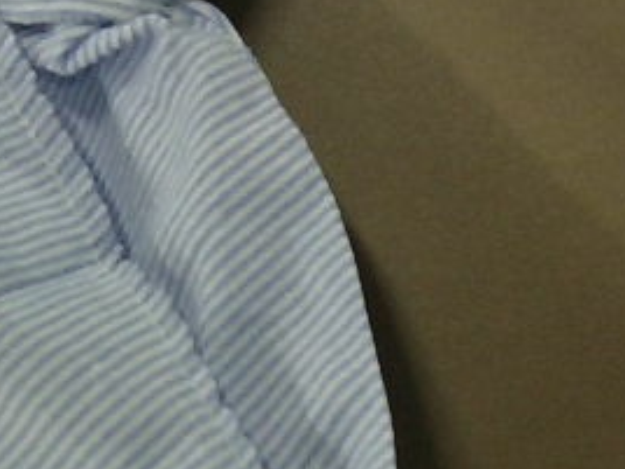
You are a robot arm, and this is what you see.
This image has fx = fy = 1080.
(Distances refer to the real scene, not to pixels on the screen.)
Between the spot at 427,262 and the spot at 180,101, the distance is 0.054 meters.
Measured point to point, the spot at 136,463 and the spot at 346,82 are 0.080 meters apart.
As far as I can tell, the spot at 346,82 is 0.205 meters from the camera.
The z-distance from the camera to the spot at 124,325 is 0.193 meters.
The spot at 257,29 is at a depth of 0.210 meters.
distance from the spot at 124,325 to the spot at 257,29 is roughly 0.063 meters
